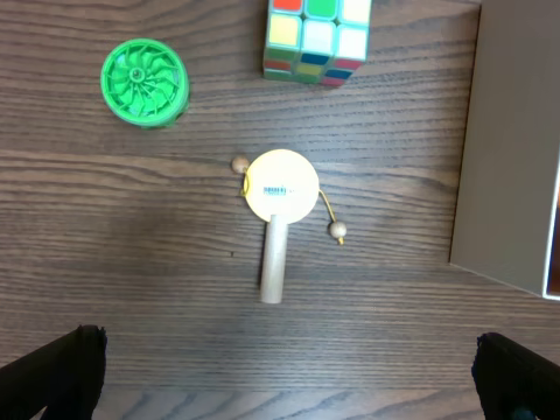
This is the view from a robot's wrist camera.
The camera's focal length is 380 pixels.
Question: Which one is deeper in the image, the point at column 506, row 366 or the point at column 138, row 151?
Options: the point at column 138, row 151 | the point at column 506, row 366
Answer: the point at column 138, row 151

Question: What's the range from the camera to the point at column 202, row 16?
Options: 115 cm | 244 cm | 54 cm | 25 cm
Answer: 25 cm

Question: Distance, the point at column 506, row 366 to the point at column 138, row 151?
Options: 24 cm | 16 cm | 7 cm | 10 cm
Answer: 24 cm

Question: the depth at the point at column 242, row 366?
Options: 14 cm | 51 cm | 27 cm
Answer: 27 cm

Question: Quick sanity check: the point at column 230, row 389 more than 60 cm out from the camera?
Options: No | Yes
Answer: No

